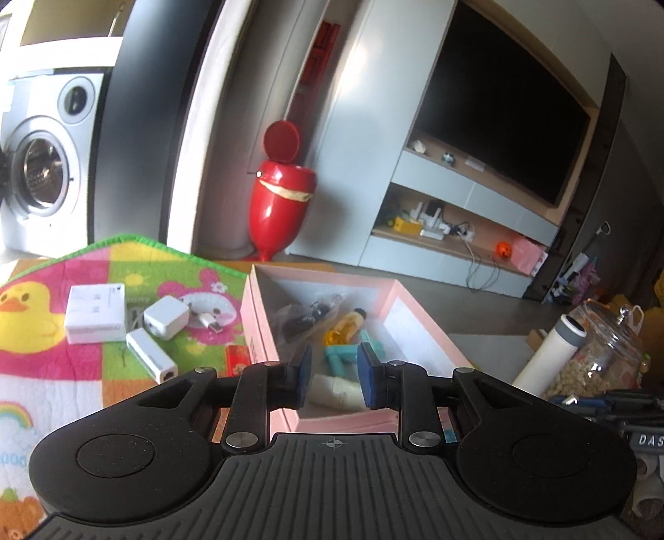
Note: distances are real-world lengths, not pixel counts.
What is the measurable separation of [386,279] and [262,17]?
125.5cm

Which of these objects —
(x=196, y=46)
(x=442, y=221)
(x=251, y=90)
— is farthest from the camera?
(x=442, y=221)

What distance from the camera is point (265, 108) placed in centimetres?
117.1

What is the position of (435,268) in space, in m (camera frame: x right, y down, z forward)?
(0.704, -0.036, 2.076)

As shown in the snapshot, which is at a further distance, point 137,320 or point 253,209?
point 253,209

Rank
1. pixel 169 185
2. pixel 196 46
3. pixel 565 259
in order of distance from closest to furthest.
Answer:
1. pixel 196 46
2. pixel 169 185
3. pixel 565 259

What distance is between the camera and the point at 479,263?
7.059 ft

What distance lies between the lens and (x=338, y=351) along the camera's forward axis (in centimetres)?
32.3

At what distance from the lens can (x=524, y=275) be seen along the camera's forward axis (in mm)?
2384

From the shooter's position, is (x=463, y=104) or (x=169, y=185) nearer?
(x=169, y=185)

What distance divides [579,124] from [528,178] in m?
0.841

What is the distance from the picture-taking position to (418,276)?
6.811 ft

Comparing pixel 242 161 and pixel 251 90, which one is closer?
pixel 251 90

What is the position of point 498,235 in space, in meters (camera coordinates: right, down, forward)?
(1.434, -0.334, 2.422)

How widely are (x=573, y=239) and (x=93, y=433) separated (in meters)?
3.486

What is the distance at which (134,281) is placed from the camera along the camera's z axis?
1.074ft

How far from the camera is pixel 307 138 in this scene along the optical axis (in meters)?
1.598

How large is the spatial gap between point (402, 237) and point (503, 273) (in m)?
1.034

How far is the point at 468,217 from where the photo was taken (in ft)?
7.530

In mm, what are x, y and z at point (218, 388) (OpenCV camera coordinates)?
(-36, 36, 88)

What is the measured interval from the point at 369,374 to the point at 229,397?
2.04 inches

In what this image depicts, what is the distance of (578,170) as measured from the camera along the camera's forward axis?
6.684 feet

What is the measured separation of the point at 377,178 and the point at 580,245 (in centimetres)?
257.8
